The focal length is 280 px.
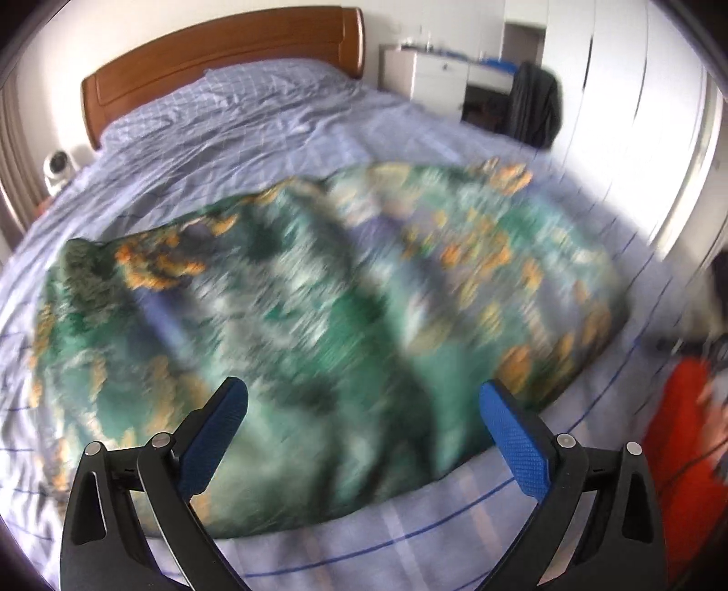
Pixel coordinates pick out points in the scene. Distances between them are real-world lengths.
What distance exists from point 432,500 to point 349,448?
48 mm

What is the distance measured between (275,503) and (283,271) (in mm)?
136

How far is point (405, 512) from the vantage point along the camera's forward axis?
0.328 feet

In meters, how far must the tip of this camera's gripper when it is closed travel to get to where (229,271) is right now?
0.116

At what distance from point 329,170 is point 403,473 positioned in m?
0.398

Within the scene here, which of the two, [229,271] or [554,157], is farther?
[554,157]

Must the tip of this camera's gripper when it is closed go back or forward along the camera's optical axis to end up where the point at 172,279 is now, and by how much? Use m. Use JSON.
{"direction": "forward", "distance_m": 0.041}

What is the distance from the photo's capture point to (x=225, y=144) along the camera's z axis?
520 mm

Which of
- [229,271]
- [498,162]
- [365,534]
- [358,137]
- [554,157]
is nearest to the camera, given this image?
[365,534]

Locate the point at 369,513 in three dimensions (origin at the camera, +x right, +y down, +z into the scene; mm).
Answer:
(3, 96, 101)

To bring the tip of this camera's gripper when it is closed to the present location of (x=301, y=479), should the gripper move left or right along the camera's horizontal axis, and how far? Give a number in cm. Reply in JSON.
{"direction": "left", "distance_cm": 2.8}

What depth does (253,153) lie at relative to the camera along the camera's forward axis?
18.28 inches

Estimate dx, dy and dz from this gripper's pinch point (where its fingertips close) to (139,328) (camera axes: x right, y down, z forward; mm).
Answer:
(-145, -16, 11)

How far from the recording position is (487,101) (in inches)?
60.49

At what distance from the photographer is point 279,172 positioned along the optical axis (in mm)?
402

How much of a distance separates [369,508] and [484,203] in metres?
0.255

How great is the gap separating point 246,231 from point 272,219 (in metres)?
0.023

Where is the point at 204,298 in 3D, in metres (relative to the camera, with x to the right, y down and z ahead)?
(-0.102, -0.002, 0.162)

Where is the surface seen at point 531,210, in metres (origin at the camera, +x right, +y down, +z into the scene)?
(0.169, -0.090, 0.233)

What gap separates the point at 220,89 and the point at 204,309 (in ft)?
4.579

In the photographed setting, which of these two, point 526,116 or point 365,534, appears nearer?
point 365,534

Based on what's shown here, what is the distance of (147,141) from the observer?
27.82 inches

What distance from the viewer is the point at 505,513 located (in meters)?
0.092

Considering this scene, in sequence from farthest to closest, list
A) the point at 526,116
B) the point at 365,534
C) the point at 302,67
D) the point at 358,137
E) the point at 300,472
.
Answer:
1. the point at 526,116
2. the point at 302,67
3. the point at 358,137
4. the point at 300,472
5. the point at 365,534

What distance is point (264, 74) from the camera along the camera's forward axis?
3.215ft

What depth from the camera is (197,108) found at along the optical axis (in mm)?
908

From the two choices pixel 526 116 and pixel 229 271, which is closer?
pixel 229 271
